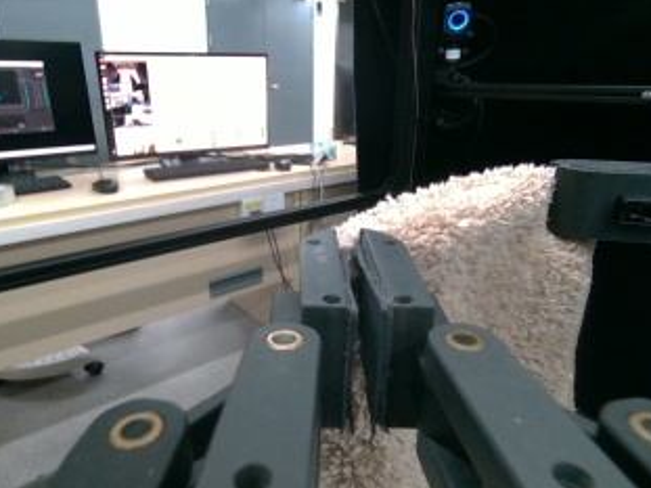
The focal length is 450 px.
Q1. Find which of point [55, 304] and the towel at [476, 264] lies farther from the camera.
A1. point [55, 304]

Q2. If I'm looking through this camera, how far away is point [622, 109]? Answer in cm. Number only.
A2. 108.4

Q3. How far back from the lens is point [5, 248]? Answer in cm. Number only.
A3. 102.9

Q4. What's the straight distance from point [55, 304] over to the towel at [476, 264]? Answer in cm. Number only.
A4. 129.3

